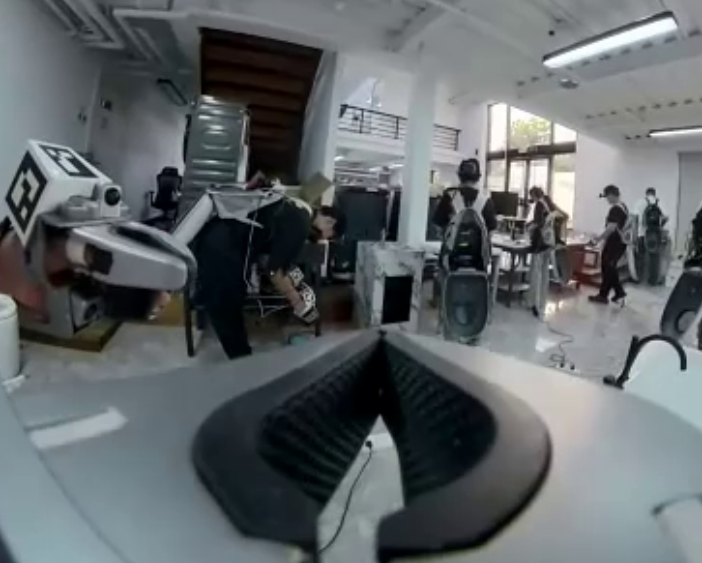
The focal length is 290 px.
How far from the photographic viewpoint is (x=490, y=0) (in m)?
1.448

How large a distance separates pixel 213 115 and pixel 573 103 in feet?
16.043

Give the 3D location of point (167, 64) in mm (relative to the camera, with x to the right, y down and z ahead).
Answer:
(-2512, -2589, 2811)

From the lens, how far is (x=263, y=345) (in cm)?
242.4

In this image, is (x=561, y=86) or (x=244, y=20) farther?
(x=561, y=86)

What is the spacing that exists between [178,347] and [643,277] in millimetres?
6425

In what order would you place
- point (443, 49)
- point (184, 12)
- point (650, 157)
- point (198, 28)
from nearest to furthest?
point (184, 12) → point (198, 28) → point (443, 49) → point (650, 157)

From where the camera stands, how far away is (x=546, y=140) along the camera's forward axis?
165.00 inches

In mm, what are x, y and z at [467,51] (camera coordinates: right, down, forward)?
(1226, -2388, 2300)

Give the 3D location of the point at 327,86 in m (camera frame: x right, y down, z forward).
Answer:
(-0.289, -1.997, 2.588)

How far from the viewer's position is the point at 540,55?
2021 millimetres

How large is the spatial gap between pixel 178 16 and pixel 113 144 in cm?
239.7

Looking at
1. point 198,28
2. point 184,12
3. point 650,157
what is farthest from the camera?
point 650,157

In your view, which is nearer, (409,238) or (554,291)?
(409,238)

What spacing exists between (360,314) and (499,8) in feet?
9.846

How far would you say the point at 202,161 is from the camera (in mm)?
2381

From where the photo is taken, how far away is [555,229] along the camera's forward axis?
2.972 meters

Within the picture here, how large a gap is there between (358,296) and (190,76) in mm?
3773

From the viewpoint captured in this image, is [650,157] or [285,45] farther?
[650,157]

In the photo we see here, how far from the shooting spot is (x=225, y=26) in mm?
1923

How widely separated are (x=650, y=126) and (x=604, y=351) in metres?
3.853

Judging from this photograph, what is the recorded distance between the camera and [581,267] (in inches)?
156.08

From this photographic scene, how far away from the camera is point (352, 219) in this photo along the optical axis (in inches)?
118.54
